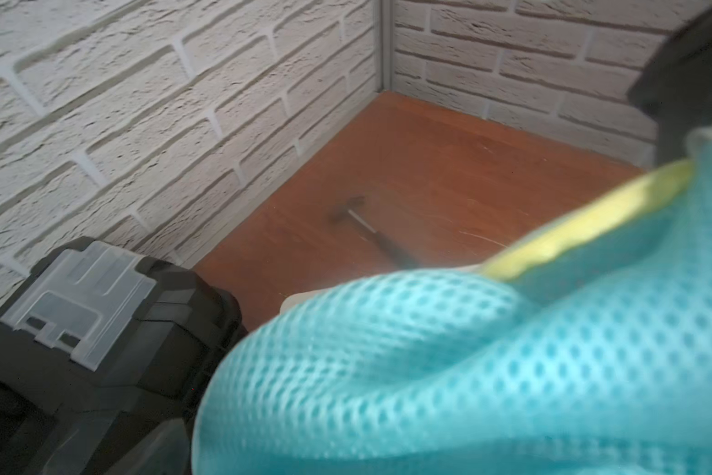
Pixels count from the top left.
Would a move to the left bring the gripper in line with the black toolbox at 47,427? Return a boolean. True
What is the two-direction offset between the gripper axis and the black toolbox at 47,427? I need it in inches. Left by 8.7 in; down by 5.3 in.
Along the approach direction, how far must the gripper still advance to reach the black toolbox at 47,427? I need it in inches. About 3.8 in.
